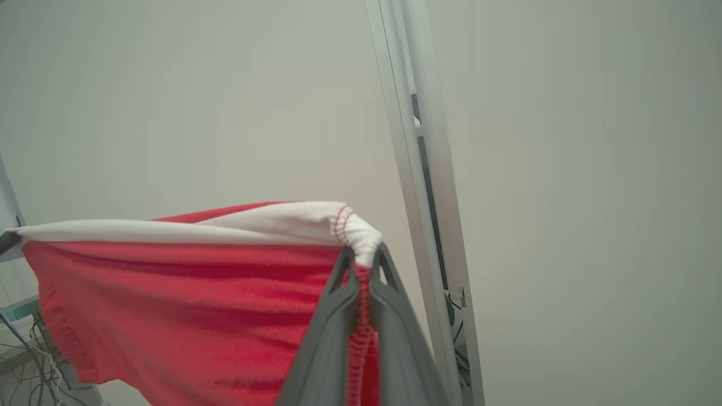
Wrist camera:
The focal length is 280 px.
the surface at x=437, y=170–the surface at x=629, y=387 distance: 41.9 cm
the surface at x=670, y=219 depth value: 32.2 cm
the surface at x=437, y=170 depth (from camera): 40.4 cm
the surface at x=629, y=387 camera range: 37.9 cm
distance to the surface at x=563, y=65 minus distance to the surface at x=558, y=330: -7.2 cm
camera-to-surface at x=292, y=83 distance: 44.2 cm
